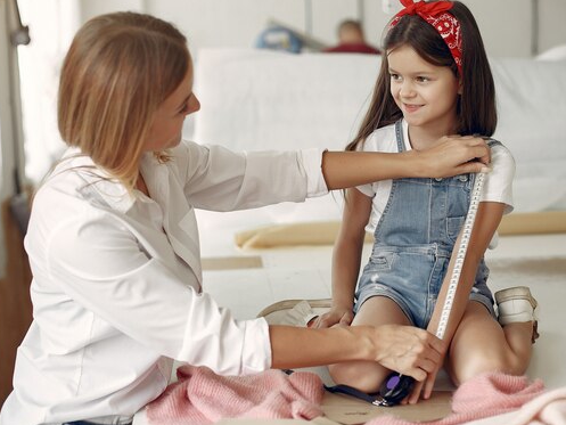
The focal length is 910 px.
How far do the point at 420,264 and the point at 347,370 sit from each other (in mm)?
325

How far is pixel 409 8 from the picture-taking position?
1666 mm

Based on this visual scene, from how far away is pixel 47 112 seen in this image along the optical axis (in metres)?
3.67

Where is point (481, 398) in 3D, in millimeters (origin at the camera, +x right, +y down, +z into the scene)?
(291, 273, 1334)

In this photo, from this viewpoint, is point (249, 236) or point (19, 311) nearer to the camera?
point (249, 236)

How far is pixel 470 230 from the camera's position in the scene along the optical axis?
1.59 meters

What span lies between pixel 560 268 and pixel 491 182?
738 mm

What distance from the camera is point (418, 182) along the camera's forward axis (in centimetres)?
173

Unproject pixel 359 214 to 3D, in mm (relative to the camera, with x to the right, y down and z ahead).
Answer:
(155, 5, 1843)

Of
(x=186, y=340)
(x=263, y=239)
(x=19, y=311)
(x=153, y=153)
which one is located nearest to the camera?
(x=186, y=340)

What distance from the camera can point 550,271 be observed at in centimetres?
222

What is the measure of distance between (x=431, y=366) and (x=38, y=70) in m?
2.72

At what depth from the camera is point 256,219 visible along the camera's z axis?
2850 millimetres

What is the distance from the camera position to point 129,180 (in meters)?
1.29

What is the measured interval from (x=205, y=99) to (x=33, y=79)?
2.67ft

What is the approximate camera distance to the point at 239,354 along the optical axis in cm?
125

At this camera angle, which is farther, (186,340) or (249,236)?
(249,236)

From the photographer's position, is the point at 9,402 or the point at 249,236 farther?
the point at 249,236

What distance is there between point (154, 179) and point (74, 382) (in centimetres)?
33

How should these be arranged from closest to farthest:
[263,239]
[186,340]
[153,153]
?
[186,340], [153,153], [263,239]

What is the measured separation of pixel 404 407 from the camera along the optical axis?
1404 millimetres

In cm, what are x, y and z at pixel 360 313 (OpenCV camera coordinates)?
(14, 18, 165)

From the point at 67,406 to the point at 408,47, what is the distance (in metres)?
0.85
